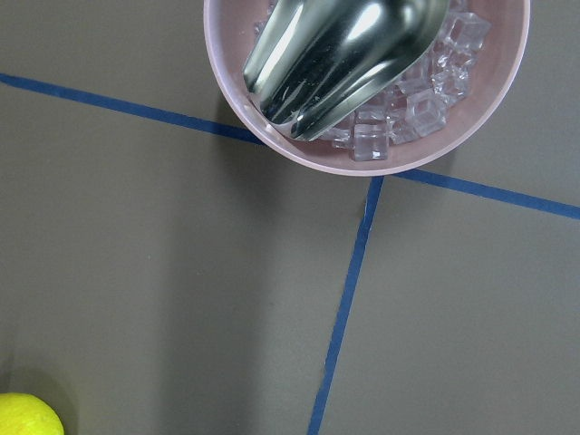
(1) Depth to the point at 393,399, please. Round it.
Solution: About 37 cm.
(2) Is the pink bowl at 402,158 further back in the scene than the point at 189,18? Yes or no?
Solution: No.
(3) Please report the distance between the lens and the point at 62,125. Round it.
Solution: About 37 cm.
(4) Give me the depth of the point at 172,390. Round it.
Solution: About 39 cm.
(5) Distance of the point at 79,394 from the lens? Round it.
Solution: About 39 cm.
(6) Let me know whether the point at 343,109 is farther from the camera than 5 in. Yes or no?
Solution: Yes.
